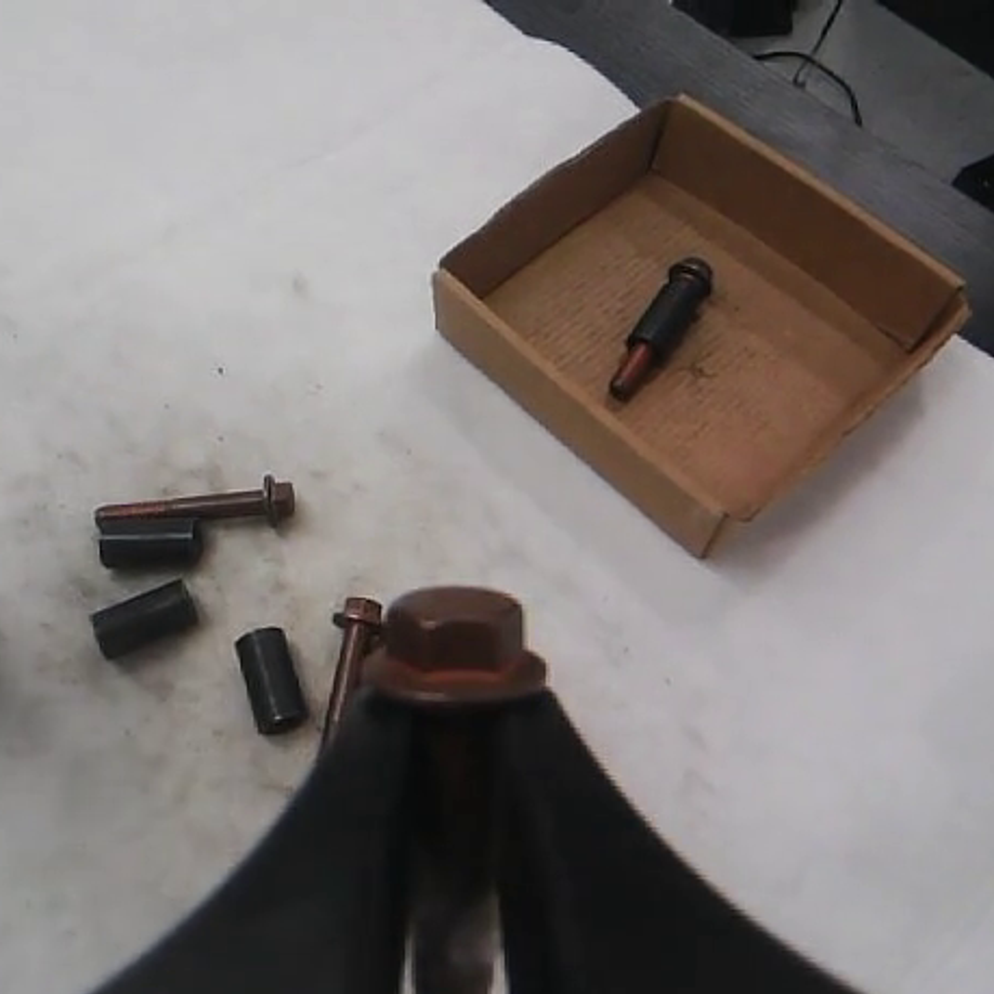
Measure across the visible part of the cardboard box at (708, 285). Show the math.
Actual size ≈ 16.0 cm
Edges: (567, 448), (807, 172)
Apparent size = √((807 − 567)² + (448 − 172)²) = 366 px
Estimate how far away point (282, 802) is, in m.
0.362
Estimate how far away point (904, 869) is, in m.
0.360
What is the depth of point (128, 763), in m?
0.367
